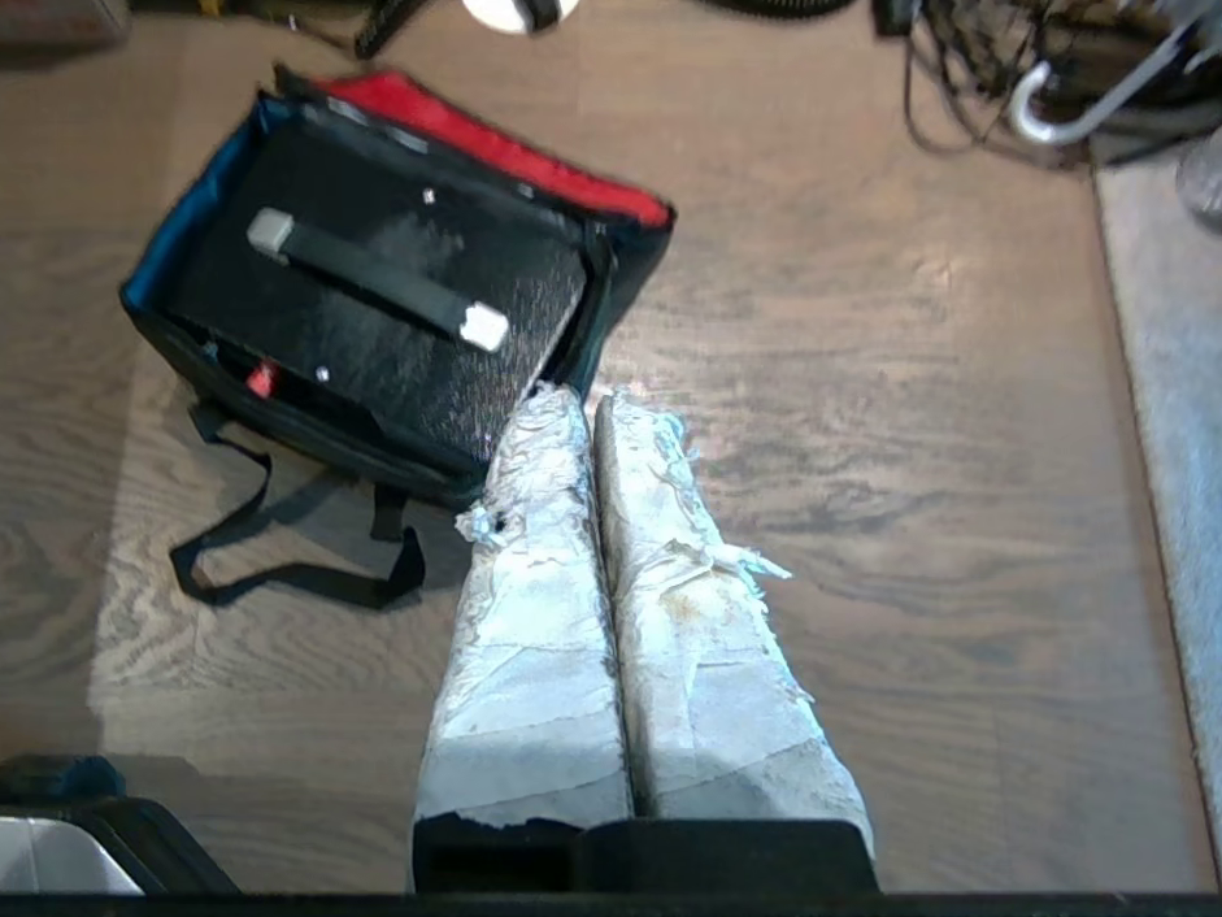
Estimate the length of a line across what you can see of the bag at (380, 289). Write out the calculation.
Real size ≈ 45.5 cm
Endpoints: (207, 603), (476, 118)
Apparent size = √((476 − 207)² + (603 − 118)²) = 555 px
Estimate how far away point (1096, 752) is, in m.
0.594
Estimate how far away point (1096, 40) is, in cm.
72.4
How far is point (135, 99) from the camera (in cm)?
73.9
